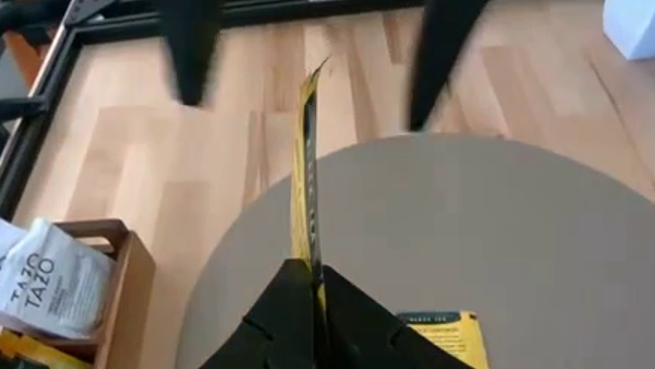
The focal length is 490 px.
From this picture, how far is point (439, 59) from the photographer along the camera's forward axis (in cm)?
9.3

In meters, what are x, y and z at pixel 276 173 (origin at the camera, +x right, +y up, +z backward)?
(-0.046, 0.010, -0.427)

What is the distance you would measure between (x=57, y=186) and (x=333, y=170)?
10.19 inches

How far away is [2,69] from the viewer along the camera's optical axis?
195.7 cm

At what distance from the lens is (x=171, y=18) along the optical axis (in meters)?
0.091

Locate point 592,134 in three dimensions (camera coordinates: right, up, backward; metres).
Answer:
(0.220, 0.042, -0.433)

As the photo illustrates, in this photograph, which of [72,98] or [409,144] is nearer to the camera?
[409,144]

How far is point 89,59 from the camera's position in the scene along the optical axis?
1.796ft

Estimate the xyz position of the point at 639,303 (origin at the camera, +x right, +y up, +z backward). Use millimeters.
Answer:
(203, -79, -340)

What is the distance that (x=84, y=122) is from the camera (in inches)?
19.01

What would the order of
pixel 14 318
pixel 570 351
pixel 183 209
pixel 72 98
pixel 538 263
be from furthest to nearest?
1. pixel 72 98
2. pixel 183 209
3. pixel 538 263
4. pixel 570 351
5. pixel 14 318

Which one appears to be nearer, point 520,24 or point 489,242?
point 489,242

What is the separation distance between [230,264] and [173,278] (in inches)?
1.81

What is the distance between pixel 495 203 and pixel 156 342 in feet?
0.909

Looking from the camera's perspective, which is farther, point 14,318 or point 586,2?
point 586,2

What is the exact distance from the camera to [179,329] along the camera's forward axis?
0.340 m

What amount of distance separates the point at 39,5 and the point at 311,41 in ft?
3.887

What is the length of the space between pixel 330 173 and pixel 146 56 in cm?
28.1

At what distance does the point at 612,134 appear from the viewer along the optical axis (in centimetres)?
43.2

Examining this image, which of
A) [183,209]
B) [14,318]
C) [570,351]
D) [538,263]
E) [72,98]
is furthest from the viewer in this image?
[72,98]

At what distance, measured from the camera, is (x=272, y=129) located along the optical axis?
0.459m

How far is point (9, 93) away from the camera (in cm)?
185.2

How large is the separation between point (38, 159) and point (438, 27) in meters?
0.475
